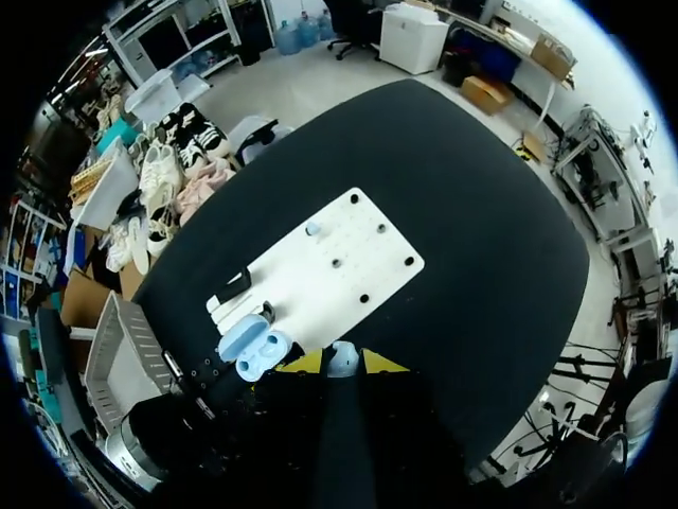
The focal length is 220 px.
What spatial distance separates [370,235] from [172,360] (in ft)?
0.96

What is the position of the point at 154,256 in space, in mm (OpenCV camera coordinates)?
(-676, -37, 585)

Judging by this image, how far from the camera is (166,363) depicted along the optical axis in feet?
0.50

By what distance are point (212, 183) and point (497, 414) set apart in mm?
873

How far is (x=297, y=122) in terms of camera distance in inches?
53.40

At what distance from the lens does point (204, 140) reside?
60.5cm

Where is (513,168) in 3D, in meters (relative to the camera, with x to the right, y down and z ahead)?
(0.368, -0.214, 0.348)

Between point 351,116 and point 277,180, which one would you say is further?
point 351,116

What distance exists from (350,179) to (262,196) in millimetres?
149

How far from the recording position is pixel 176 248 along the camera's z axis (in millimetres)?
334

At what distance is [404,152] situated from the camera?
13.97 inches

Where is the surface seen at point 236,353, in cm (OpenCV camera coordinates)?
(-8.3, 6.8, 15.1)

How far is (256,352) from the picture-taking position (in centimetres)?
15.4

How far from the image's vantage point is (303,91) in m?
1.44

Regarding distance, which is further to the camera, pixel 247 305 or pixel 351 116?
pixel 351 116

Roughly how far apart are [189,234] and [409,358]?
42.4 centimetres

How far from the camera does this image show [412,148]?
14.01 inches

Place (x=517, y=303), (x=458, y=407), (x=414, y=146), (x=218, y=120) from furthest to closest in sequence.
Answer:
1. (x=218, y=120)
2. (x=414, y=146)
3. (x=517, y=303)
4. (x=458, y=407)

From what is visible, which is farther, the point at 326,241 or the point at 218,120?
the point at 218,120

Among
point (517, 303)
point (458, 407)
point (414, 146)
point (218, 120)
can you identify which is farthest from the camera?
point (218, 120)

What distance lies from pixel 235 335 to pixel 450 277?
29.1cm

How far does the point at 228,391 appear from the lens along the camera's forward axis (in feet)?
0.90

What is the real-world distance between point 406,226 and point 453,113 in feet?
1.10
